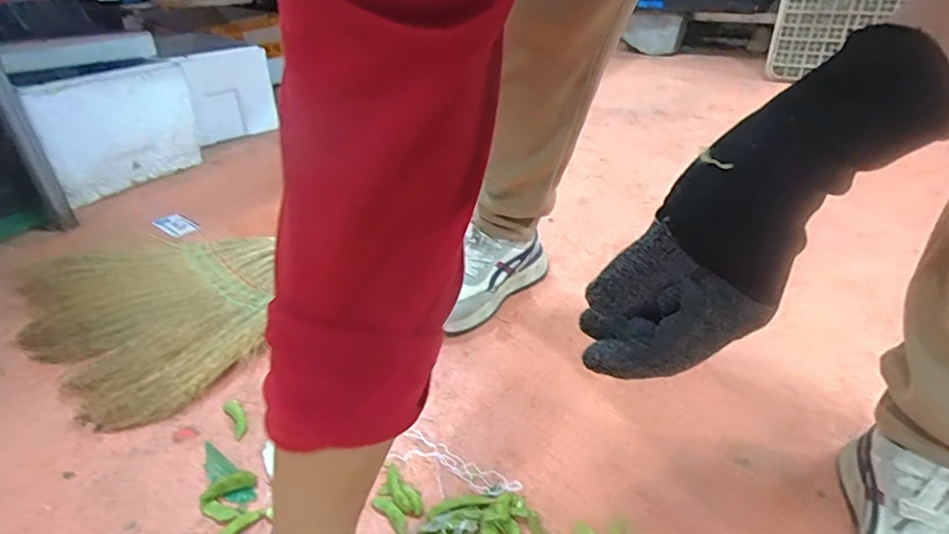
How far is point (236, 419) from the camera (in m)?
0.615
